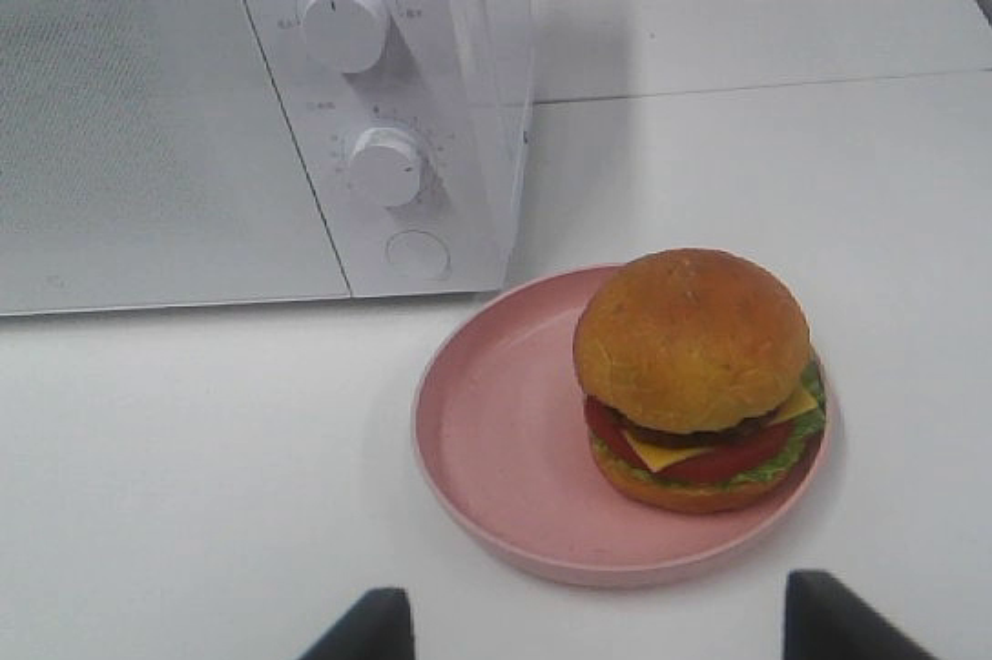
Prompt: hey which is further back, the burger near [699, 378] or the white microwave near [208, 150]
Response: The white microwave.

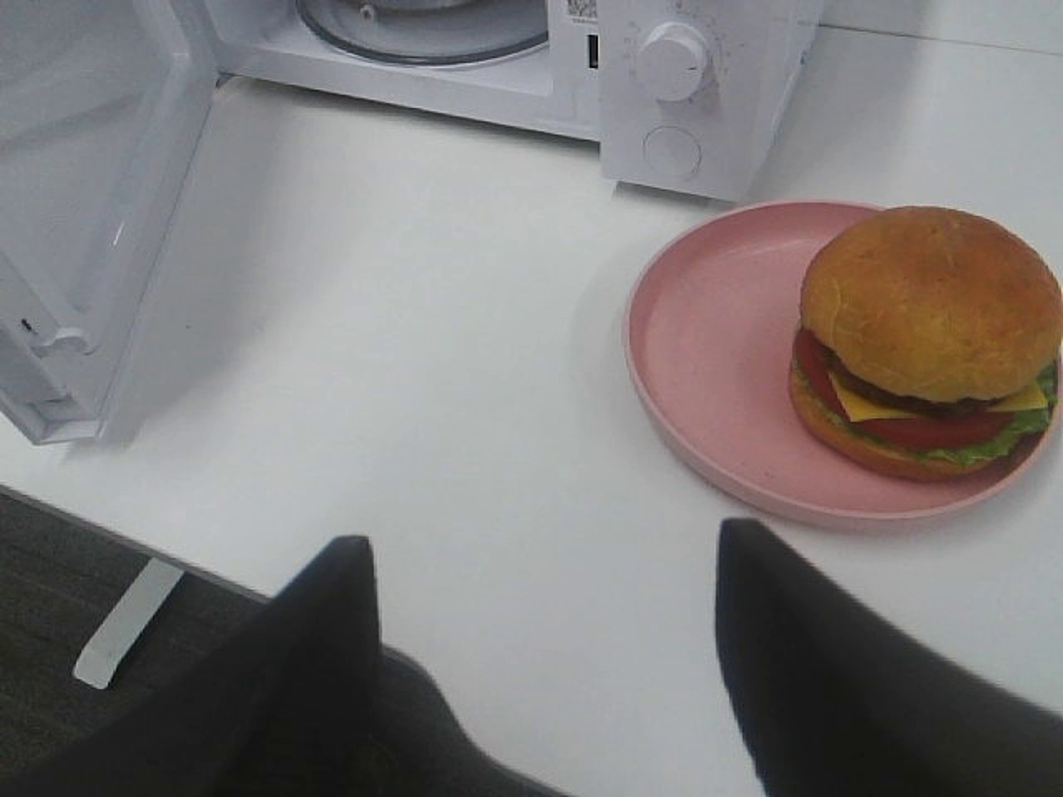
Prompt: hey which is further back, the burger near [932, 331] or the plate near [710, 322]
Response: The plate.

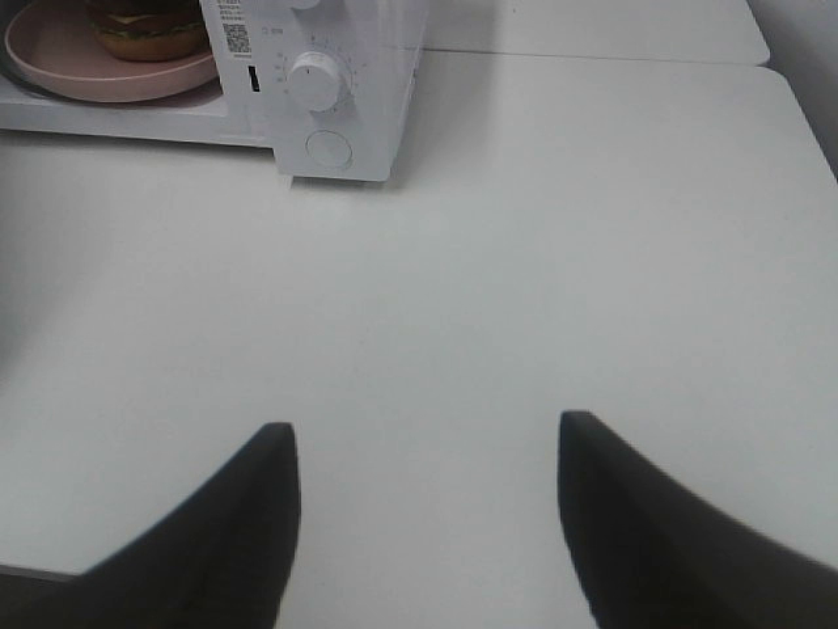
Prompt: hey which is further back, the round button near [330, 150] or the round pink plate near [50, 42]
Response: The round pink plate.

